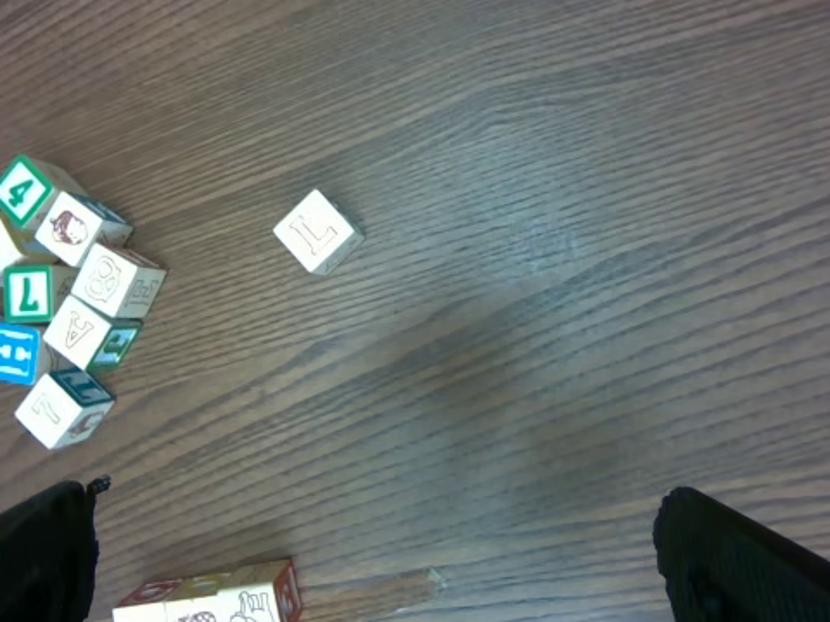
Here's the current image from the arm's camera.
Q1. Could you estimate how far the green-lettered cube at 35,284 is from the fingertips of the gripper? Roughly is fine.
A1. Straight-line range from the fingertips to the green-lettered cube at 35,284: 28 cm.

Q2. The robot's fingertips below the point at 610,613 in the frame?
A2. No.

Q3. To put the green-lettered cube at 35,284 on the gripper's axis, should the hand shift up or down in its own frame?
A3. In the gripper's frame, pointing straight at the green-lettered cube at 35,284 requires the gripper to move down.

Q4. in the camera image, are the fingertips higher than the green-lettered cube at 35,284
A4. No.

